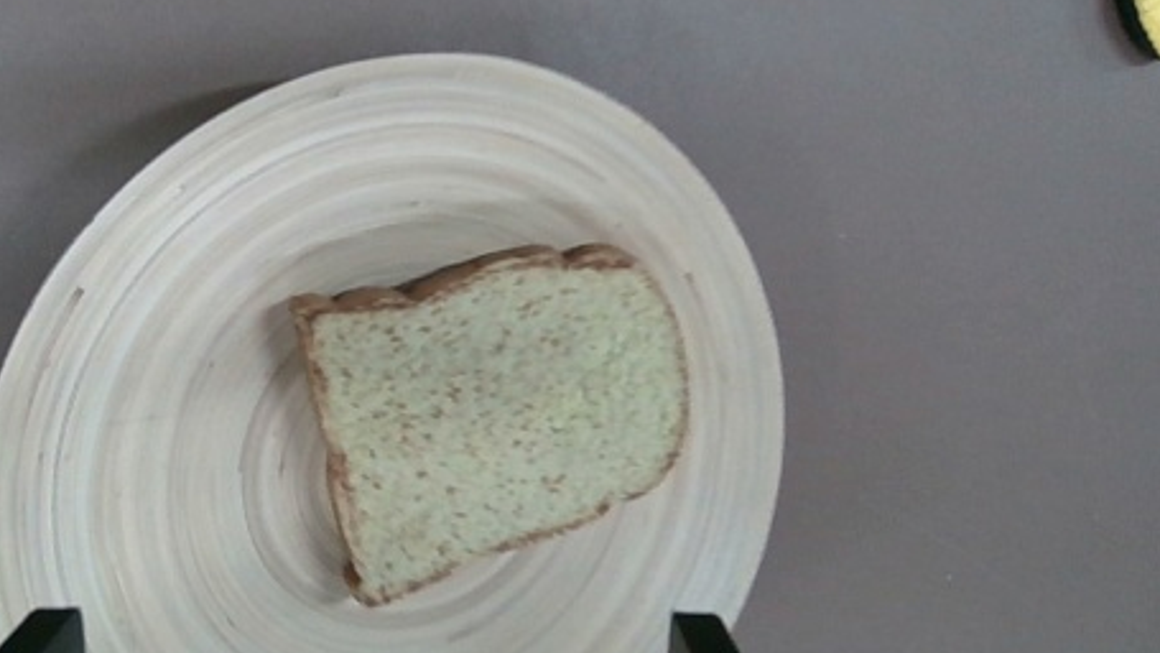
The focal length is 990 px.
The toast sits 0.36 m from the camera.
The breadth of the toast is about 0.14 m.
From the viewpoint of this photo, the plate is 0.34 m away.
